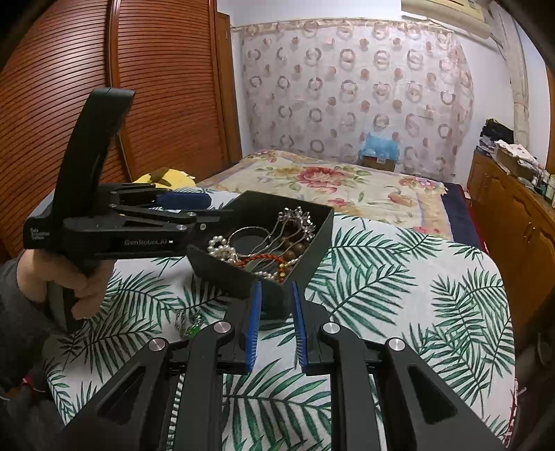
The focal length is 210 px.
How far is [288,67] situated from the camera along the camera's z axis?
1.613m

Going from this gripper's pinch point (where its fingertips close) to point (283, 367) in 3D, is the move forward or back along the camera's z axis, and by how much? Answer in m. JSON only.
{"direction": "forward", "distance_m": 0.026}

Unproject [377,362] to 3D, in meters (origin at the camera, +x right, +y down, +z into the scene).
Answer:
(0.037, 0.047, 0.062)

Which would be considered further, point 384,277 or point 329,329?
point 384,277

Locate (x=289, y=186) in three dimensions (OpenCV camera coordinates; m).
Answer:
(0.066, -0.247, 1.090)

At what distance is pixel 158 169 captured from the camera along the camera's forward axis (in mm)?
701

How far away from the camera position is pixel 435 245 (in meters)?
0.243

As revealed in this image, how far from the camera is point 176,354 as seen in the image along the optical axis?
0.206ft

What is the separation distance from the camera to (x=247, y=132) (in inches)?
87.32

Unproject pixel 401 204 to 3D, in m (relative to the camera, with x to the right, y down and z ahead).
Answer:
(0.599, -0.141, 0.892)

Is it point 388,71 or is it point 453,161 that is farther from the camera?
point 453,161

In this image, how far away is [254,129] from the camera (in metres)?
2.173

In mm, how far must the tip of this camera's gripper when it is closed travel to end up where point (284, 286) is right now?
35

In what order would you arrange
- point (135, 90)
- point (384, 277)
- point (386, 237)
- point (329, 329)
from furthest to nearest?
point (135, 90) → point (386, 237) → point (384, 277) → point (329, 329)

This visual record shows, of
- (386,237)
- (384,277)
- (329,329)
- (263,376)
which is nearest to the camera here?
(329,329)

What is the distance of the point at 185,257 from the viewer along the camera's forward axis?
10.92 inches

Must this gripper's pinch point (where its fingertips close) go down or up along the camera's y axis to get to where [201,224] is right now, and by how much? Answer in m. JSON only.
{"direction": "up", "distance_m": 0.044}

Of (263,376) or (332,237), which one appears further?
(332,237)

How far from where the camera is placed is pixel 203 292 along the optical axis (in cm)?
22.7

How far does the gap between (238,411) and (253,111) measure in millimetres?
2433

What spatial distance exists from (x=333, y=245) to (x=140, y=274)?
0.890 feet

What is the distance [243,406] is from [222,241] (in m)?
0.194

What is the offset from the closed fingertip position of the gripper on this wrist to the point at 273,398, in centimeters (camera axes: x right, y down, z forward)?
(-0.4, 9.4, 0.4)

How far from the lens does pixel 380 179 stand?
1122 mm

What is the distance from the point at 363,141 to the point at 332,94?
0.544 meters

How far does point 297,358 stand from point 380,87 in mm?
2092

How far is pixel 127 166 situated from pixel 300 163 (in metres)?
1.031
